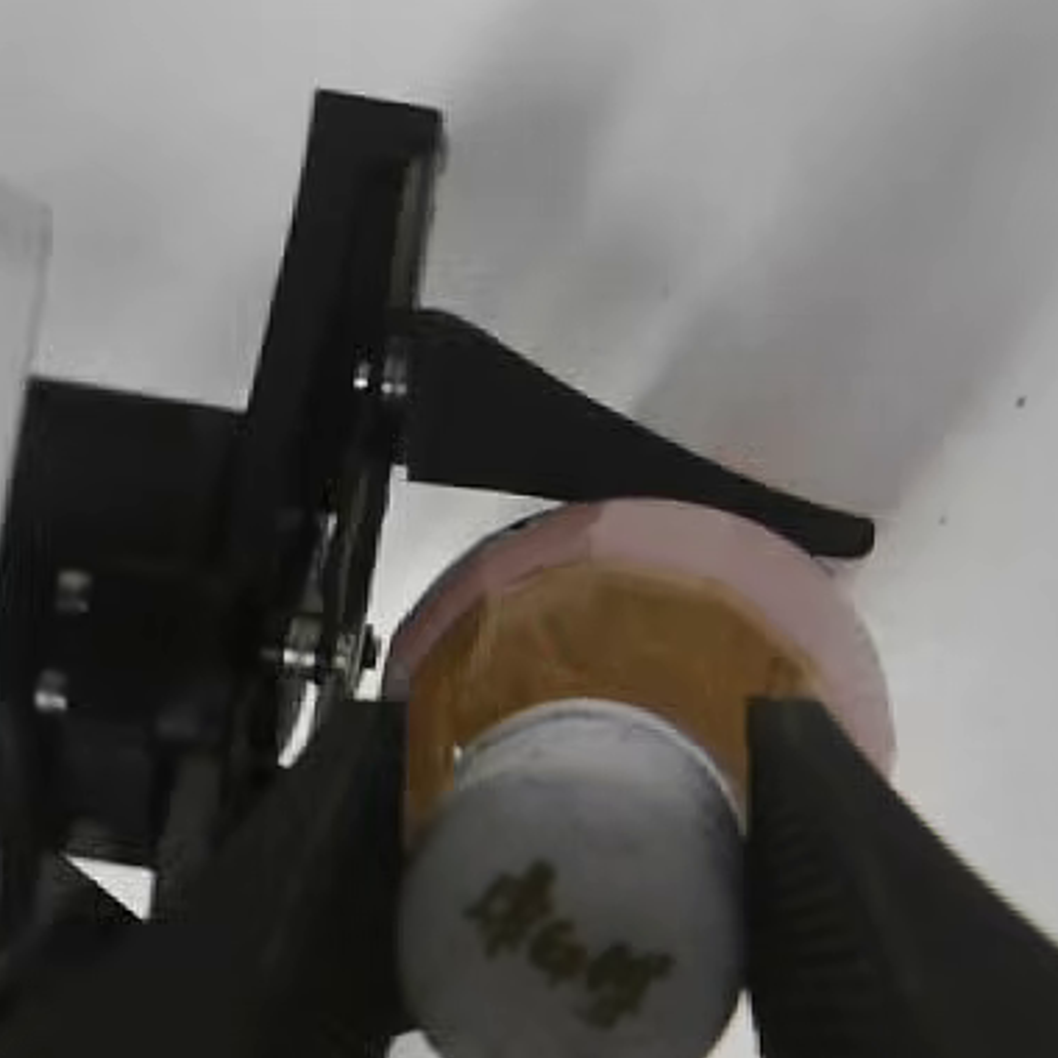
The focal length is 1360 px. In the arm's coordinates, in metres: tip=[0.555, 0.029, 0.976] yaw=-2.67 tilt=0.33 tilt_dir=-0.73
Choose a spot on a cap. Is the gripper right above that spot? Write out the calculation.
Cap: pixel (572, 903)
Where the gripper would land: (580, 804)
Error right in the image ~ 0.002 m
Error up in the image ~ -0.001 m
Image right, in the arm's axes = (cos(yaw), sin(yaw)) = (cos(-2.67), sin(-2.67)) = (-0.891, -0.454)
Image up, in the arm's axes = (-sin(yaw), cos(yaw)) = (0.454, -0.891)
Move = error right * image right + error up * image up = 0.002 * (-0.891, -0.454) + (-0.001) * (0.454, -0.891) = (-0.002, 0.000) m
New position = tip + move = (0.555, 0.029) + (-0.002, 0.000) = (0.553, 0.029) m
Length of the move = sqrt((-0.002)**2 + 0.000**2) = 0.002 m
Lined up (within 0.02 m)? 0.002 < 0.02, so yes
